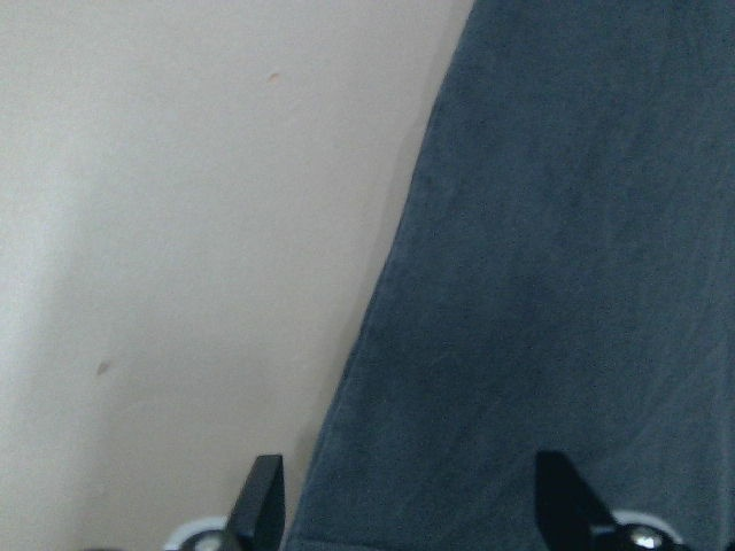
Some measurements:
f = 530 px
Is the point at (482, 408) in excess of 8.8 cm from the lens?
Yes
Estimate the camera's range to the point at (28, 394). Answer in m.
Relative to the camera, the point at (28, 394) sits at a depth of 0.185 m.
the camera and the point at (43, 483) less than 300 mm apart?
Yes
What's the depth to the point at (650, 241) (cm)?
The z-distance from the camera to the point at (650, 241) is 24.4 cm.
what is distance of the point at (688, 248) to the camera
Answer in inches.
The range from the camera to the point at (688, 248) is 9.7 in.
